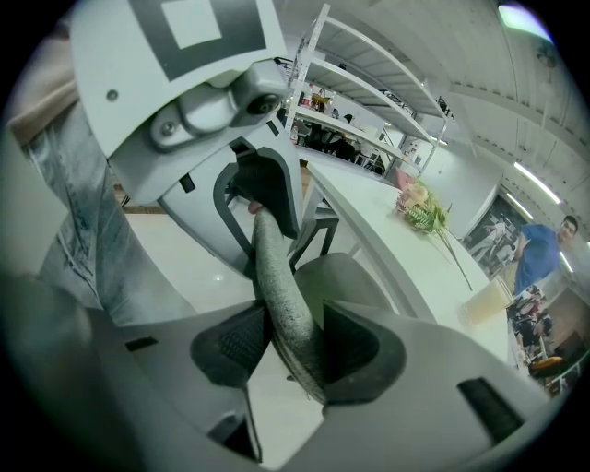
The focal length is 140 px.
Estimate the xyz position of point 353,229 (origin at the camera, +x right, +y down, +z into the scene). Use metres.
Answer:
(0.130, -0.008, 0.308)

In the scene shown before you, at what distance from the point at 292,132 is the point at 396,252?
4.463ft

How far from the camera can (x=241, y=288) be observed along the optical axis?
2.767 ft

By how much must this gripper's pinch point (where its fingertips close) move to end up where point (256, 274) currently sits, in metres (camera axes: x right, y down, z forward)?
(-0.026, -0.019, 0.002)

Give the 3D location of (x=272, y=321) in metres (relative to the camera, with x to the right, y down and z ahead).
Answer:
(-0.019, 0.067, 0.093)

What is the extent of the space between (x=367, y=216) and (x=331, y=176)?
0.208 meters

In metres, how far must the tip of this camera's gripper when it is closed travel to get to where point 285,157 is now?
0.117

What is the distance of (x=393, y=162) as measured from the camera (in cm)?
194.2

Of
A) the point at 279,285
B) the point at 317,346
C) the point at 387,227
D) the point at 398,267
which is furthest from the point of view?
the point at 387,227

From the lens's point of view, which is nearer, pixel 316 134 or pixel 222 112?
pixel 222 112

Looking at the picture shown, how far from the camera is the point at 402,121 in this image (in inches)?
46.07

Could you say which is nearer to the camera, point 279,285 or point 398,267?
point 279,285

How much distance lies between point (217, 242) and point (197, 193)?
0.033 metres

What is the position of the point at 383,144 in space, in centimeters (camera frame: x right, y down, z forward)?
(90.7, -93.5, 118.6)

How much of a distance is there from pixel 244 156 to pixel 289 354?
0.498ft

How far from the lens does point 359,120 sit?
1.212 m

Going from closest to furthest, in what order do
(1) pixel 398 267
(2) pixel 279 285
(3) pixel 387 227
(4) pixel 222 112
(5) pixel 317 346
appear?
(4) pixel 222 112, (5) pixel 317 346, (2) pixel 279 285, (1) pixel 398 267, (3) pixel 387 227

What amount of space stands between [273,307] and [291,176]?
0.107 metres

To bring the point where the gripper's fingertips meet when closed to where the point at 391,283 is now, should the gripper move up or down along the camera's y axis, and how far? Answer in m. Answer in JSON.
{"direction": "down", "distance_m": 0.033}

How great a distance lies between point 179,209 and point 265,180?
0.272ft

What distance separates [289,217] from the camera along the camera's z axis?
13.4cm

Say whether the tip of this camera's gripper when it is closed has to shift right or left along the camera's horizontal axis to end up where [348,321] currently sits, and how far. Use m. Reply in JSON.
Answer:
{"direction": "right", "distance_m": 0.036}

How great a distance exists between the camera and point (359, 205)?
0.296 m

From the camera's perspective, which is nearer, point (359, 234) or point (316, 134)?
point (359, 234)

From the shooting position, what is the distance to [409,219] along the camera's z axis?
293 mm

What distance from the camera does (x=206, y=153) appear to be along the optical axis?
64 millimetres

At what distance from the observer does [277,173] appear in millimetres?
114
